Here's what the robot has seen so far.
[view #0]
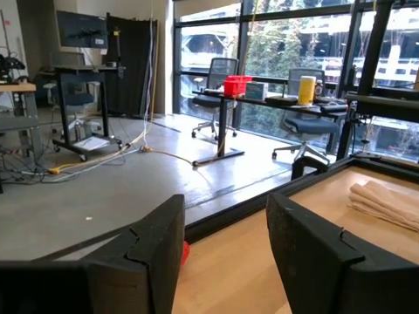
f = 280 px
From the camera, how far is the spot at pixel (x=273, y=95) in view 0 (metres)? Along the camera's viewing axis, the spot at pixel (x=273, y=95) in view 0 is 2.47 metres out.
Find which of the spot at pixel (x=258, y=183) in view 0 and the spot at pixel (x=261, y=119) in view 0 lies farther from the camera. Depth comparison of the spot at pixel (x=258, y=183) in view 0 and the spot at pixel (x=261, y=119) in view 0: the farther is the spot at pixel (x=261, y=119) in view 0.
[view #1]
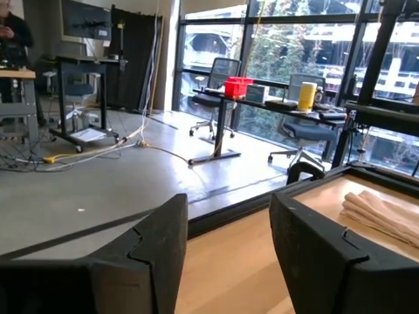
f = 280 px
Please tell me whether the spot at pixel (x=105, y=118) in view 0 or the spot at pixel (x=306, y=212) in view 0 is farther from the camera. Between the spot at pixel (x=105, y=118) in view 0 and the spot at pixel (x=306, y=212) in view 0, the one lying at greater depth is the spot at pixel (x=105, y=118) in view 0.
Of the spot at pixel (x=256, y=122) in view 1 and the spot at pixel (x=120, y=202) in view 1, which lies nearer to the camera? Of the spot at pixel (x=120, y=202) in view 1 and the spot at pixel (x=256, y=122) in view 1, the one nearer the lens is the spot at pixel (x=120, y=202) in view 1.
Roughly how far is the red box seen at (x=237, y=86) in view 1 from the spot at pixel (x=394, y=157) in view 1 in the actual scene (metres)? distance from the red box seen at (x=237, y=86) in view 1 to the spot at pixel (x=394, y=157) in view 1 is roughly 1.87 metres
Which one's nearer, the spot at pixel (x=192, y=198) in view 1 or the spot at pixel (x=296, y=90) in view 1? From the camera's viewpoint, the closer of the spot at pixel (x=192, y=198) in view 1 and the spot at pixel (x=296, y=90) in view 1 is the spot at pixel (x=192, y=198) in view 1.
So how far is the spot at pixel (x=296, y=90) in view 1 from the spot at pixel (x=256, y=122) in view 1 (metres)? The straight-line distance between the spot at pixel (x=296, y=90) in view 1 and the spot at pixel (x=256, y=122) in view 1 is 1.33 metres.
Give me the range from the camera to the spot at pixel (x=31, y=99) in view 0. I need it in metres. The spot at pixel (x=31, y=99) in view 0 sits 2.47 metres from the camera.
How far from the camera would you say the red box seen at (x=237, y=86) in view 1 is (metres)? The scene depth at the red box seen at (x=237, y=86) in view 1 is 2.59 metres.
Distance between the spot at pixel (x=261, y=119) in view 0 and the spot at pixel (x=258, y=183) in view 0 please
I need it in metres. distance from the spot at pixel (x=261, y=119) in view 0 to the spot at pixel (x=258, y=183) in view 0 is roughly 1.60 metres
